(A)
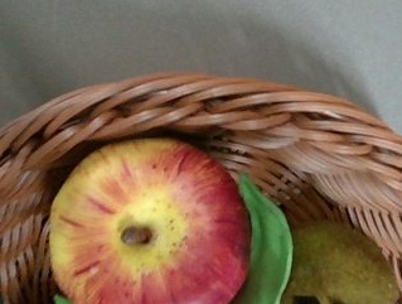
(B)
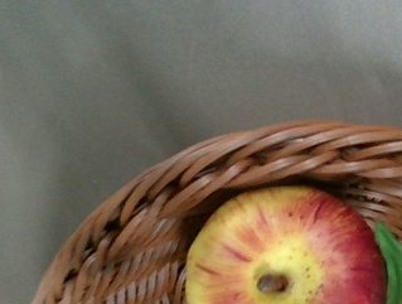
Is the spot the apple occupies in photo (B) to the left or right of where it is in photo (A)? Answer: Right.
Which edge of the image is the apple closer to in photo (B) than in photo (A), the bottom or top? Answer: Bottom.
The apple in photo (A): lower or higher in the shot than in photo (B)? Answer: Higher.
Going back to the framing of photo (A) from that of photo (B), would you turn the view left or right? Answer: Right.
